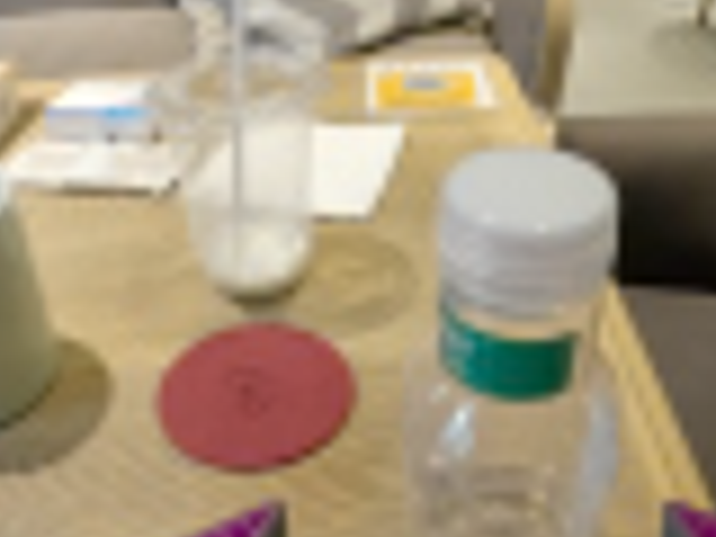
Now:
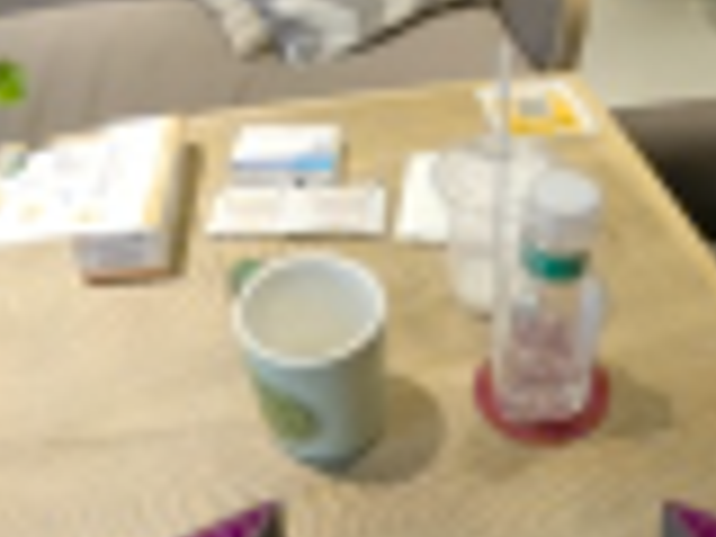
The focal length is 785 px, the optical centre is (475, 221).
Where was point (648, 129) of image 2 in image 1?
[610, 141]
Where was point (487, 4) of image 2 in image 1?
[478, 28]
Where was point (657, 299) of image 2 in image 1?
hidden
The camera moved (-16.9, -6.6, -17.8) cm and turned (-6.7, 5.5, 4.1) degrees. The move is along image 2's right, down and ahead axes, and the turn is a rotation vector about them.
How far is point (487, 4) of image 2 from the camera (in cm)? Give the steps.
Same point in image 1: (478, 28)
Lens distortion: small
Without the rotation = (478, 28) rotated by (6.7, -5.5, -4.1) degrees = (383, -71)
Shift in x = 383 - 487 = -104 px
Pixels from centre = 383 - 475 = -92 px
Depth = (focal length * move right - pixels from centre * move ahead) / shift = (785 * (-16.9) - (-92) * (-17.8)) / (-104) = (-13266.5 - 1637.6) / (-104) = -14904.1 / (-104) = 143.3 cm
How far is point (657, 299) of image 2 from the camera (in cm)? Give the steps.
Same point in image 1: hidden, so can't triangulate
Depth by eye: about 57.7 cm
